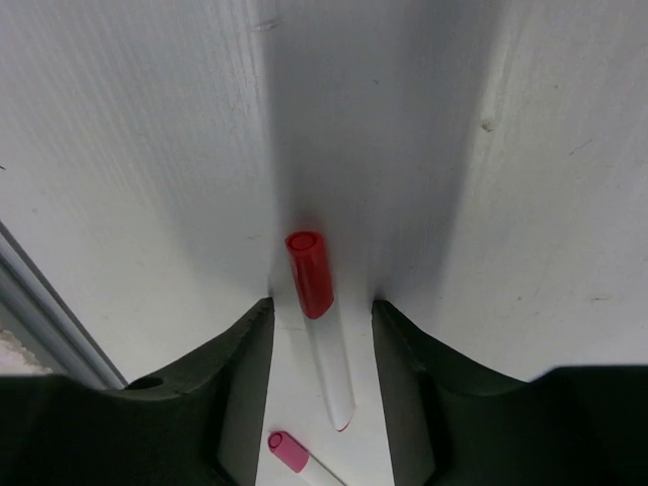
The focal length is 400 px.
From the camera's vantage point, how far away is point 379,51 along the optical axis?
0.288ft

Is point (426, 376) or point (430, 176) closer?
point (426, 376)

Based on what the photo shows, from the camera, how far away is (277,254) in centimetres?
13.3

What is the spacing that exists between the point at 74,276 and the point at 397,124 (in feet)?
0.443

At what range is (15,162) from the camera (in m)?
0.119

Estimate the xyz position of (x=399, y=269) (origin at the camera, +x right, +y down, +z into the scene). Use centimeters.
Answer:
(2.3, 0.8, 13.2)

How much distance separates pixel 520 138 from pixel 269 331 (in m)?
0.088

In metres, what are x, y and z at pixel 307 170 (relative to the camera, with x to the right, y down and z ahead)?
(-0.006, -0.021, 0.110)

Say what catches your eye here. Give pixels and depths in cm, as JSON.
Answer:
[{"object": "desk", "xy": [122, 152], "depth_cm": 11.3}]

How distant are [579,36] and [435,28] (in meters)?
0.030

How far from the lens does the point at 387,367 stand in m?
0.107

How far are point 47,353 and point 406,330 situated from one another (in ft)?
0.607

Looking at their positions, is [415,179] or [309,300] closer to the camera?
[415,179]

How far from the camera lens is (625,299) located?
0.130 metres

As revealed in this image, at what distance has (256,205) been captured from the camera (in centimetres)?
12.0

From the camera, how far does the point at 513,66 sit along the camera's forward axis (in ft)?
0.285

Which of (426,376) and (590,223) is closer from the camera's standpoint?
(426,376)

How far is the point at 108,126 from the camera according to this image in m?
0.108
